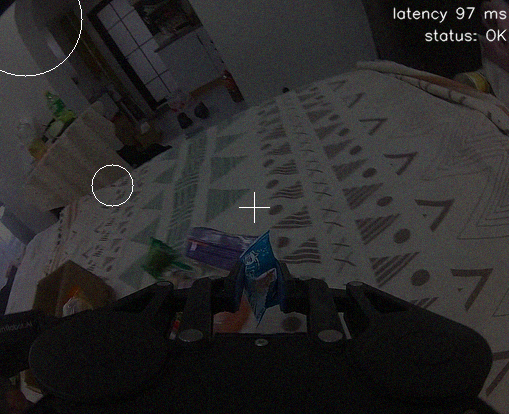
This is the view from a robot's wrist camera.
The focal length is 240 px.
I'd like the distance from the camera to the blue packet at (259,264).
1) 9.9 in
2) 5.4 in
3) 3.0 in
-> 2)
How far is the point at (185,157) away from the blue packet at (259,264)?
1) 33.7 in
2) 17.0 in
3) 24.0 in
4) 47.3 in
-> 2)
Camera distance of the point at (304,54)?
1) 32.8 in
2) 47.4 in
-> 2)
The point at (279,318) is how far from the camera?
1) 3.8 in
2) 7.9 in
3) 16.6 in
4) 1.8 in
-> 2)
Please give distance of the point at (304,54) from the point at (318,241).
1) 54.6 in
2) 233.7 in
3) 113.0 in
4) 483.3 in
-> 1)
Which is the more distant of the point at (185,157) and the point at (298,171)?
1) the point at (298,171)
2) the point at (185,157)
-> 2)
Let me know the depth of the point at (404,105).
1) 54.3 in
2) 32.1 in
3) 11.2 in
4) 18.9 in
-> 3)
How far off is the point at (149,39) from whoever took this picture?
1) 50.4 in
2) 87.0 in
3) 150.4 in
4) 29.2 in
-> 2)
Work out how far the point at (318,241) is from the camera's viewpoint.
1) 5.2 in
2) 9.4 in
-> 2)
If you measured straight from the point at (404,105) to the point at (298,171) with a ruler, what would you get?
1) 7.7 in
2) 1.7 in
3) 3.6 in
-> 1)
